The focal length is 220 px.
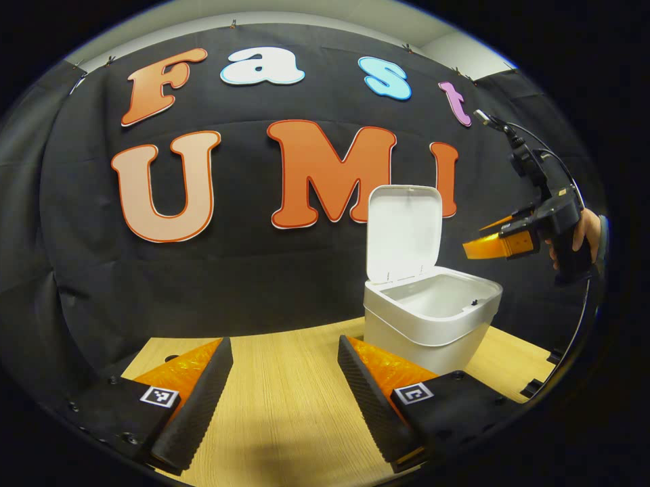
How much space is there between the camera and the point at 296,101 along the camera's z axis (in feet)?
1.492

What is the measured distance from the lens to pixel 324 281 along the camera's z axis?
626 mm

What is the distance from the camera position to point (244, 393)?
35.7 cm

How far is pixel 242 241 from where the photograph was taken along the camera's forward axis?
503mm

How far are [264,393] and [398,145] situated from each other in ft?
2.787

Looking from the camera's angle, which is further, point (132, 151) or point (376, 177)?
point (376, 177)

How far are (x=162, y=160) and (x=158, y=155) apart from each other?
2.3 cm

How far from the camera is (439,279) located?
43.5 cm

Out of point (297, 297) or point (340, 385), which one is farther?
point (297, 297)

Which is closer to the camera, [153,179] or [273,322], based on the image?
[153,179]

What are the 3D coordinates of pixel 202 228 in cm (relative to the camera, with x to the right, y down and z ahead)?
(-28.9, -4.2, 45.4)

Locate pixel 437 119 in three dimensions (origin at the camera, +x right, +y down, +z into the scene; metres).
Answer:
(0.478, -0.547, 0.644)

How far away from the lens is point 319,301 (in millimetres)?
639

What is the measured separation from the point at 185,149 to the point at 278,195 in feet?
0.882

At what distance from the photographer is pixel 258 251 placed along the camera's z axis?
527mm

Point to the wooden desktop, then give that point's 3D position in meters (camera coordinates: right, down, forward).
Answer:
(284,406), at (-0.063, 0.393, 0.333)

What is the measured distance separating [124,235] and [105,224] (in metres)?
0.073

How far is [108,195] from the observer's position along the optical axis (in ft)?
1.084
